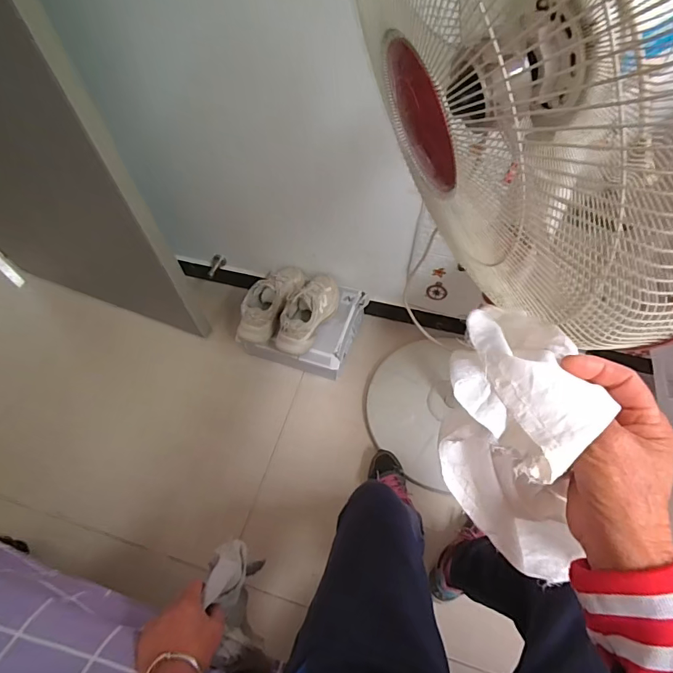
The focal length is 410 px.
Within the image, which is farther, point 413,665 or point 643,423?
point 413,665

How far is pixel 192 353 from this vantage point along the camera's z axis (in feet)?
3.836

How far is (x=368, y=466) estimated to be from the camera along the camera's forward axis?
39.87 inches

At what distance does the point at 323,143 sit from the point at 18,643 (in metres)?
1.386

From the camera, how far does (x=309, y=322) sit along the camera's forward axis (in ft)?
3.428

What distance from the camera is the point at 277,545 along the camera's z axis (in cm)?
98.3

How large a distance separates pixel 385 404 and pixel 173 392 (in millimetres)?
592

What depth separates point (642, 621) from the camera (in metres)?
0.229

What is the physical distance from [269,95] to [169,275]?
2.110 ft

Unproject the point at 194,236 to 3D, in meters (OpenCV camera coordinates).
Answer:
(-0.424, -0.299, 1.232)

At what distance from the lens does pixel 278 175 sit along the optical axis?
4.453ft

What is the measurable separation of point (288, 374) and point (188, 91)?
2.611 ft

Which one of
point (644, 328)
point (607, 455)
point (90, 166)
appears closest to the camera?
point (607, 455)

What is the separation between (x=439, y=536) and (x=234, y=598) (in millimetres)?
576

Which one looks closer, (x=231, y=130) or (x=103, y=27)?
(x=103, y=27)

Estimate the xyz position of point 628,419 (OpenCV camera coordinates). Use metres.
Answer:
(0.188, 0.053, 0.265)

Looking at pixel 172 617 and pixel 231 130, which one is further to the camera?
pixel 231 130

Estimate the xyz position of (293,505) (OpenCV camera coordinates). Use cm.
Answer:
(-10.8, 42.1, 103.1)

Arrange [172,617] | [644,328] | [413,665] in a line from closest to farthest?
[644,328]
[413,665]
[172,617]

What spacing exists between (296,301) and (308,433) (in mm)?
355

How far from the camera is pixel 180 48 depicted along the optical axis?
1027 mm

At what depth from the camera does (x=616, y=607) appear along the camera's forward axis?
0.239m

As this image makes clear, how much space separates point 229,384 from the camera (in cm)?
126.0
